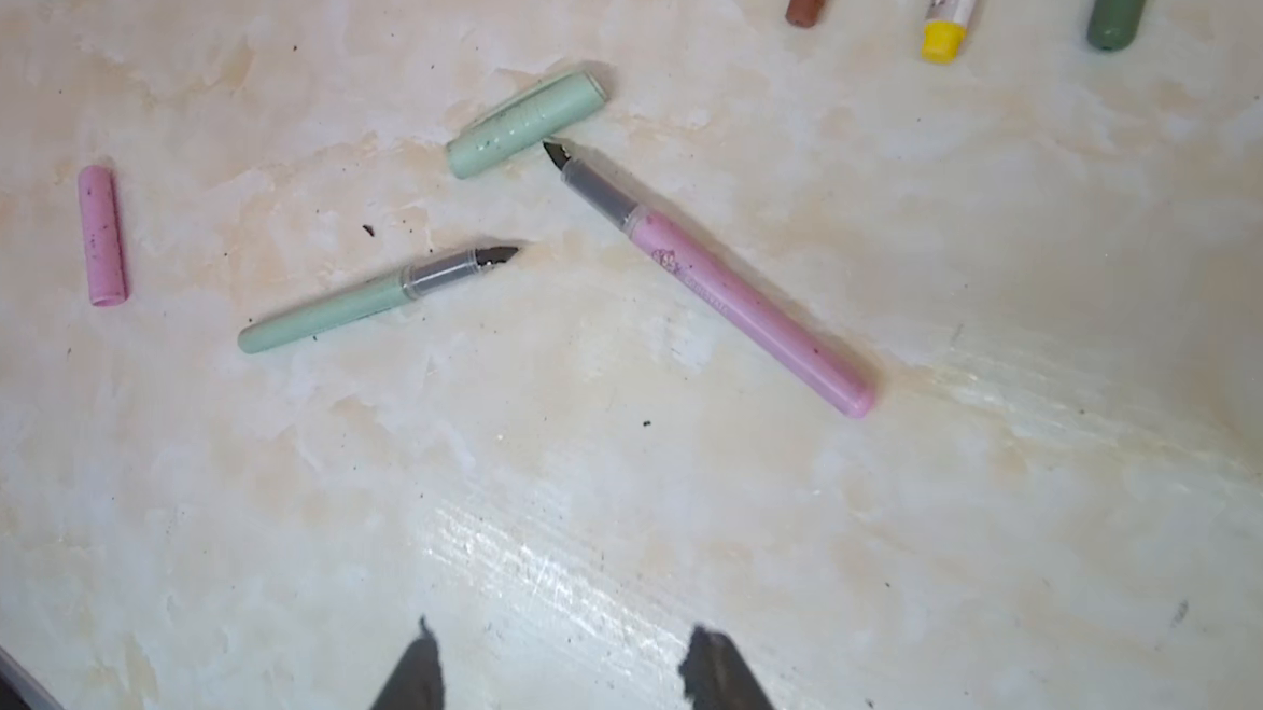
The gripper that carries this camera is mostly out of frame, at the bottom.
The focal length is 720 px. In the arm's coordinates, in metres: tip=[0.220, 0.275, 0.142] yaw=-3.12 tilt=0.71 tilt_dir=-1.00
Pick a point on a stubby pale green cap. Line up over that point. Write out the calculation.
Stubby pale green cap: pixel (527, 122)
Where the gripper would land: (735, 495)
Gap right in the picture ≈ -0.062 m
Gap up in the picture ≈ 0.110 m
Picture right, in the arm's axes = (cos(yaw), sin(yaw)) = (cos(-3.12), sin(-3.12)) = (-1.000, -0.022)
Picture up, in the arm's axes = (-sin(yaw), cos(yaw)) = (0.022, -1.000)
Move = gap right × picture right + gap up × picture up = -0.062 × (-1.000, -0.022) + 0.110 × (0.022, -1.000) = (0.064, -0.109) m
New position = tip + move = (0.220, 0.275) + (0.064, -0.109) = (0.284, 0.166) m
Length of the move = √(0.064² + (-0.109)²) = 0.126 m
Lined up before the move (within 0.02 m)? 0.126 ≥ 0.02, so no
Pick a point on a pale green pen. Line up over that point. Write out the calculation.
Pale green pen: pixel (370, 300)
Where the gripper would land: (735, 495)
Gap right in the picture ≈ -0.124 m
Gap up in the picture ≈ 0.057 m
Picture right, in the arm's axes = (cos(yaw), sin(yaw)) = (cos(-3.12), sin(-3.12)) = (-1.000, -0.022)
Picture up, in the arm's axes = (-sin(yaw), cos(yaw)) = (0.022, -1.000)
Move = gap right × picture right + gap up × picture up = -0.124 × (-1.000, -0.022) + 0.057 × (0.022, -1.000) = (0.125, -0.054) m
New position = tip + move = (0.220, 0.275) + (0.125, -0.054) = (0.345, 0.221) m
Length of the move = √(0.125² + (-0.054)²) = 0.136 m
Lined up before the move (within 0.02 m)? 0.136 ≥ 0.02, so no
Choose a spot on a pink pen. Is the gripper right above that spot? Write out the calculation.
Pink pen: pixel (729, 296)
Where the gripper would land: (735, 495)
Gap right in the picture ≈ 0.002 m
Gap up in the picture ≈ 0.054 m
Picture right, in the arm's axes = (cos(yaw), sin(yaw)) = (cos(-3.12), sin(-3.12)) = (-1.000, -0.022)
Picture up, in the arm's axes = (-sin(yaw), cos(yaw)) = (0.022, -1.000)
Move = gap right × picture right + gap up × picture up = 0.002 × (-1.000, -0.022) + 0.054 × (0.022, -1.000) = (-0.001, -0.054) m
New position = tip + move = (0.220, 0.275) + (-0.001, -0.054) = (0.219, 0.221) m
Length of the move = √((-0.001)² + (-0.054)²) = 0.054 m
Lined up (within 0.02 m)? 0.054 ≥ 0.02, so no
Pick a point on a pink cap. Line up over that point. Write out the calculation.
Pink cap: pixel (104, 235)
Where the gripper would land: (735, 495)
Gap right in the picture ≈ -0.267 m
Gap up in the picture ≈ 0.088 m
Picture right, in the arm's axes = (cos(yaw), sin(yaw)) = (cos(-3.12), sin(-3.12)) = (-1.000, -0.022)
Picture up, in the arm's axes = (-sin(yaw), cos(yaw)) = (0.022, -1.000)
Move = gap right × picture right + gap up × picture up = -0.267 × (-1.000, -0.022) + 0.088 × (0.022, -1.000) = (0.269, -0.082) m
New position = tip + move = (0.220, 0.275) + (0.269, -0.082) = (0.489, 0.193) m
Length of the move = √(0.269² + (-0.082)²) = 0.281 m
Lined up before the move (within 0.02 m)? 0.281 ≥ 0.02, so no
